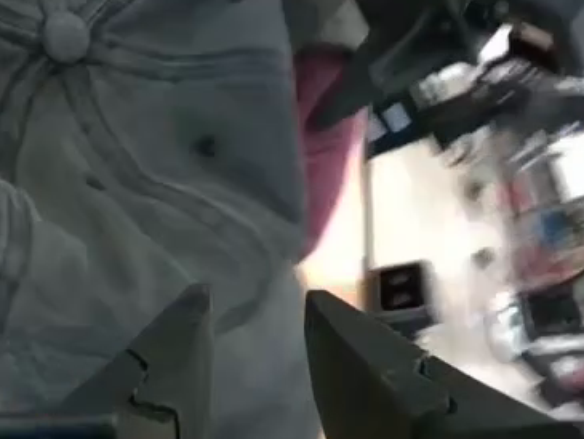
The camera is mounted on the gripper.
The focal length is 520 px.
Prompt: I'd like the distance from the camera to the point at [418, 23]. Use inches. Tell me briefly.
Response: 8.4 inches from the camera.

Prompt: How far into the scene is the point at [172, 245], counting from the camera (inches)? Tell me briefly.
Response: Looks like 8.6 inches.

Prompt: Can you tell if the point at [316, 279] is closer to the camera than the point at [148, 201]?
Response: No.

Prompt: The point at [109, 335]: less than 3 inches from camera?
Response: No.

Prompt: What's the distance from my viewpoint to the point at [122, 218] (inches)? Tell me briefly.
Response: It's roughly 8.3 inches from the lens.

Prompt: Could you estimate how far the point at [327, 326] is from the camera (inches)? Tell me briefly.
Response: It's roughly 3.6 inches from the lens.

